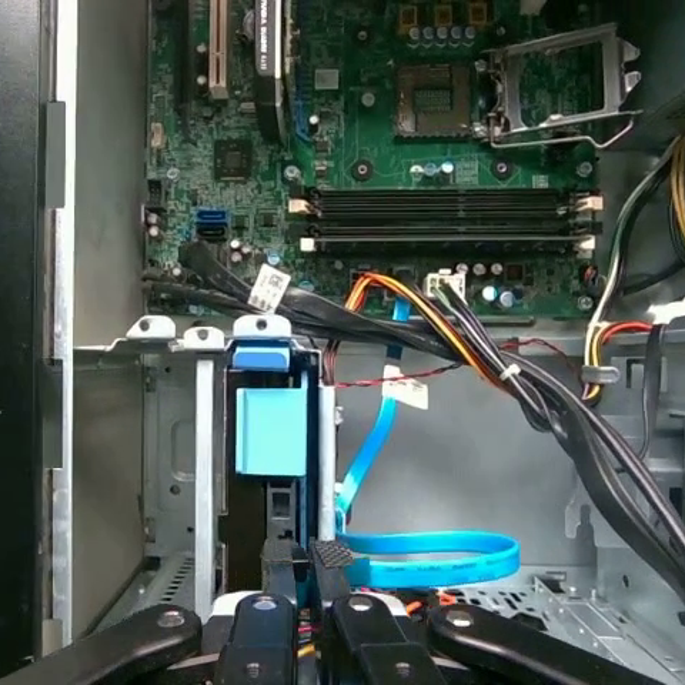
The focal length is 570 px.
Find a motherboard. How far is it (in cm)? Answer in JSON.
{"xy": [328, 146], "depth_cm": 31.3}
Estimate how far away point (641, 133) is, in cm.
28.6
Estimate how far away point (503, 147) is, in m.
0.301
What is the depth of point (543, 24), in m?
0.302
